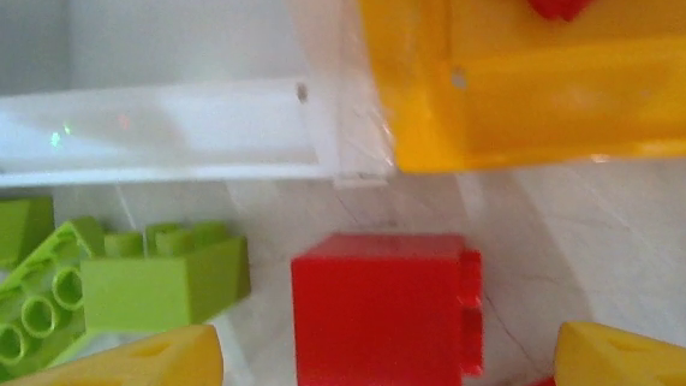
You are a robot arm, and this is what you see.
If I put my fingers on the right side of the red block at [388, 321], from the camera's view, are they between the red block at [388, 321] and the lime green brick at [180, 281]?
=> no
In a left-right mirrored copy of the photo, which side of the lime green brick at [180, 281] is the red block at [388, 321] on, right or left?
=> left
